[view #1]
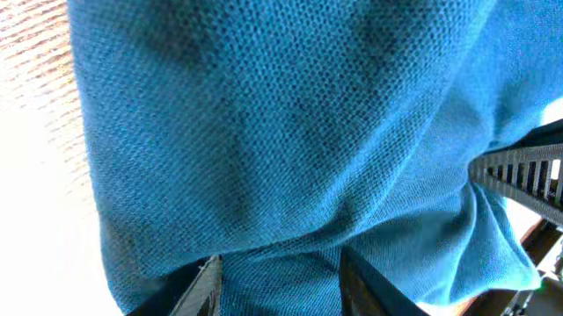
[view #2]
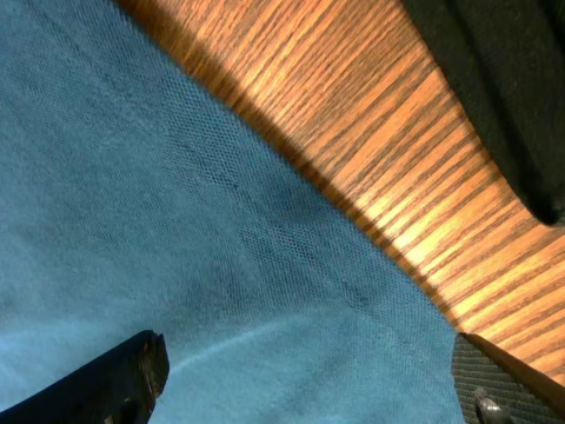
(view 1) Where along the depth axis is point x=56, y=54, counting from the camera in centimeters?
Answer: 7.7
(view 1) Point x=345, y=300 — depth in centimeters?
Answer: 8.5
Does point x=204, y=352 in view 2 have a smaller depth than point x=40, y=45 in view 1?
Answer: No
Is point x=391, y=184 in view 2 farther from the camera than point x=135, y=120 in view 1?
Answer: Yes
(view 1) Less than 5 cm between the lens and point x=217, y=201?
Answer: No
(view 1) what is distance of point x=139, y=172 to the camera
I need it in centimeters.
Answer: 8.0
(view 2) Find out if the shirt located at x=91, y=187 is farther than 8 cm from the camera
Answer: Yes
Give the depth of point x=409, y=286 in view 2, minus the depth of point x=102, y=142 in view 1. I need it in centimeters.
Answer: 4.3
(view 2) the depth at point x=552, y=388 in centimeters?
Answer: 6.2
